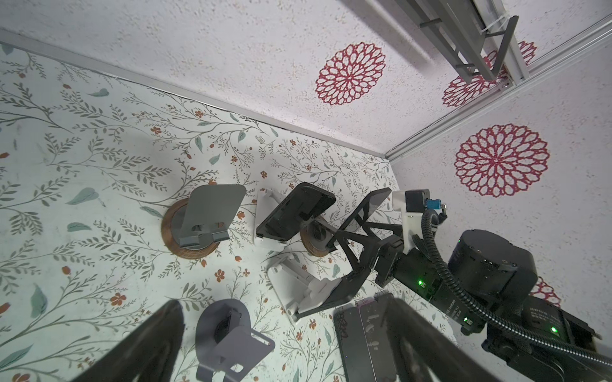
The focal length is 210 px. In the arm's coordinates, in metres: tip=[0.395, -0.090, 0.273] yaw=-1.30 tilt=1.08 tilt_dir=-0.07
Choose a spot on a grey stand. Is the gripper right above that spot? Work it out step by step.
Grey stand: pixel (230, 345)
Going straight down, the gripper lands at: (179, 318)
Gap right in the image ~ 0.050 m
Gap up in the image ~ -0.027 m
Image right, in the arm's axes = (cos(yaw), sin(yaw)) = (cos(-1.30), sin(-1.30)) = (0.267, -0.964)
Image up, in the arm's axes = (-sin(yaw), cos(yaw)) = (0.964, 0.267)
Move = gap right * image right + gap up * image up = 0.050 * (0.267, -0.964) + (-0.027) * (0.964, 0.267) = (-0.013, -0.055) m
Target = tip + move = (0.395, -0.090) + (-0.013, -0.055) = (0.382, -0.145) m
Distance to move = sqrt((-0.013)**2 + (-0.055)**2) = 0.057 m
Lined up (within 0.02 m)? 0.057 >= 0.02, so no
